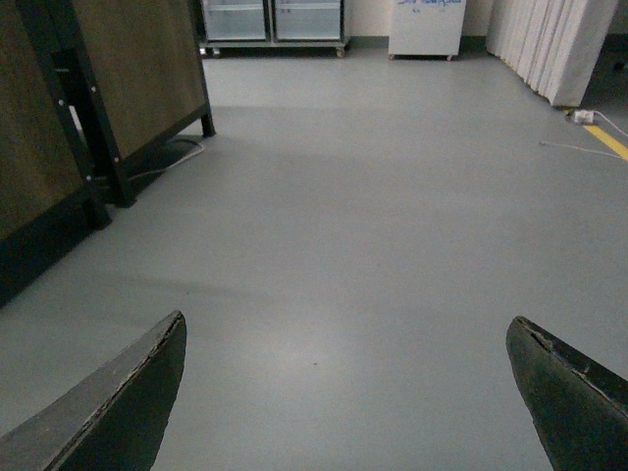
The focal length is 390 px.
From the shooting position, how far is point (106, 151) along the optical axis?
3.710 feet

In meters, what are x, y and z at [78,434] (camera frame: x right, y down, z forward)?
(-0.037, 0.031, 0.061)

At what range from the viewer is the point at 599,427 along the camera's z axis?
0.07 metres

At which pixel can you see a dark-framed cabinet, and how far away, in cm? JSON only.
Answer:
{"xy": [59, 118], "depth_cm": 97.0}

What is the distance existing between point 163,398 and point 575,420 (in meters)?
0.09

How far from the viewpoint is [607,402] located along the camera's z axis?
2.73 inches

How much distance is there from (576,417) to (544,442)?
0.58 inches

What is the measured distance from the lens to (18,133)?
0.86 meters

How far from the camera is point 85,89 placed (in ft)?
3.40

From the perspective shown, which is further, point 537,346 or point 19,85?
point 19,85

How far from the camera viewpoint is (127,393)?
72 millimetres

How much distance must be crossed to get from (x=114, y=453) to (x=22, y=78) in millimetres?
1083

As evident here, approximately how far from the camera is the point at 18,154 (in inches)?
34.08

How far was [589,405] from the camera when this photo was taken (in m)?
0.07

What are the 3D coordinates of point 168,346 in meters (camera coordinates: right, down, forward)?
(-0.032, 0.024, 0.086)
